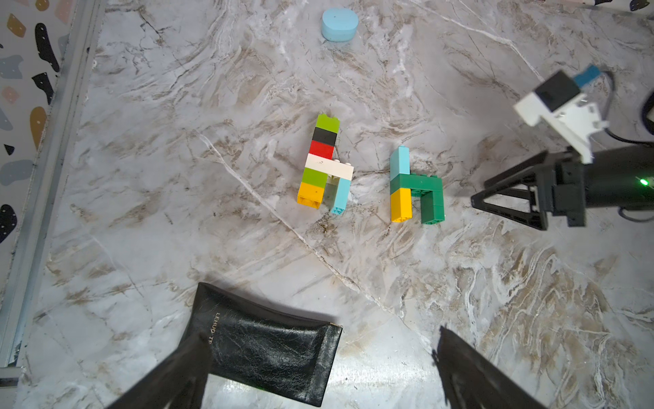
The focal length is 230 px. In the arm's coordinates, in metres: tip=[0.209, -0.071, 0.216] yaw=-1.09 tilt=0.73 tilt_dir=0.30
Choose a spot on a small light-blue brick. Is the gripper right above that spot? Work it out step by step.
Small light-blue brick: at (400, 155)
Where the gripper would land: (296, 296)
Gap right in the image ~ 0.144 m
Gap up in the image ~ 0.183 m
Image right, in the arm's axes = (cos(yaw), sin(yaw)) = (cos(-1.09), sin(-1.09)) = (0.462, -0.887)
Image up, in the arm's axes = (-sin(yaw), cos(yaw)) = (0.887, 0.462)
Move = gap right * image right + gap up * image up = 0.144 * (0.462, -0.887) + 0.183 * (0.887, 0.462) = (0.229, -0.043) m
Target = tip + move = (0.209, -0.071) + (0.229, -0.043) = (0.438, -0.114) m
Distance to move = sqrt(0.229**2 + (-0.043)**2) = 0.233 m
Lined up (within 0.02 m)? 0.233 >= 0.02, so no
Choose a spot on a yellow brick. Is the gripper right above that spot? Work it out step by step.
Yellow brick: at (400, 198)
Where the gripper would land: (296, 296)
Gap right in the image ~ 0.136 m
Gap up in the image ~ 0.121 m
Image right, in the arm's axes = (cos(yaw), sin(yaw)) = (cos(-1.09), sin(-1.09)) = (0.462, -0.887)
Image up, in the arm's axes = (-sin(yaw), cos(yaw)) = (0.887, 0.462)
Move = gap right * image right + gap up * image up = 0.136 * (0.462, -0.887) + 0.121 * (0.887, 0.462) = (0.170, -0.065) m
Target = tip + move = (0.209, -0.071) + (0.170, -0.065) = (0.379, -0.136) m
Distance to move = sqrt(0.170**2 + (-0.065)**2) = 0.182 m
Lined up (within 0.02 m)? 0.182 >= 0.02, so no
